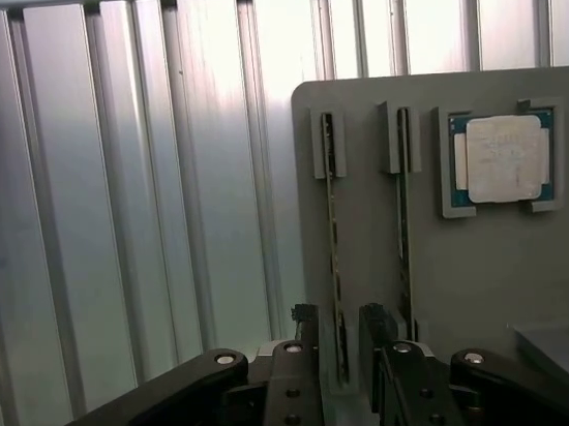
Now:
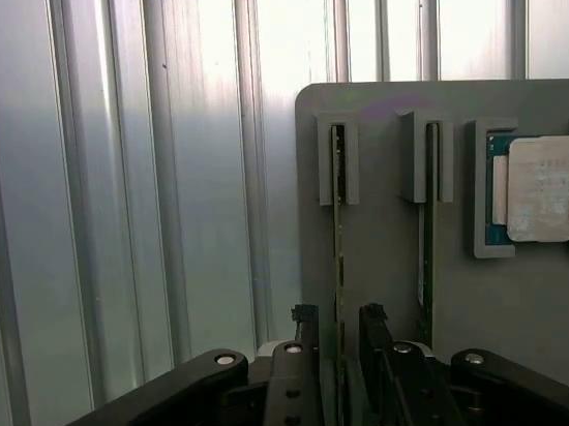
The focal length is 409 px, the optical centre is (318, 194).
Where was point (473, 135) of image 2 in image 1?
[437, 118]
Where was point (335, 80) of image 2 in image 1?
[323, 78]
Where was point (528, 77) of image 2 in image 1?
[482, 68]
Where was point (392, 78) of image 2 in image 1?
[370, 74]
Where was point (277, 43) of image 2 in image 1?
[274, 51]
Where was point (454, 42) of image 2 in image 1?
[420, 43]
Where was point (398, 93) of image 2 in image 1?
[374, 86]
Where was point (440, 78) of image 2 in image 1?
[409, 72]
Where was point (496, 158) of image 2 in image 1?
[456, 136]
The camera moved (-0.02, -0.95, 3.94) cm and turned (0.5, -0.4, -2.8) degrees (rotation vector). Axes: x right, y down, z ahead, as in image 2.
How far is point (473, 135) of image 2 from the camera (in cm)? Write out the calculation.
In image 1: (437, 118)
Lens distortion: small
With the camera's turn undone = (437, 118) rotated by (-0.5, 0.4, 2.8) degrees = (443, 128)
Disparity in x = 443 - 473 = -30 px
Pixels from centre = 443 - 318 = 125 px
Depth = (focal length * move right - pixels from centre * move ahead) / disparity = (409 * (-0.02) - 125 * 3.94) / (-30) = (-8.18 - 492.5) / (-30) = -500.68 / (-30) = 16.7 cm
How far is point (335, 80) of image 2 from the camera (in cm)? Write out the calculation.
In image 1: (323, 78)
Lens distortion: small
With the camera's turn undone = (323, 78) rotated by (-0.5, 0.4, 2.8) degrees = (331, 82)
Disparity in x = 331 - 335 = -4 px, too small to triangulate
Depth: about 18.1 cm
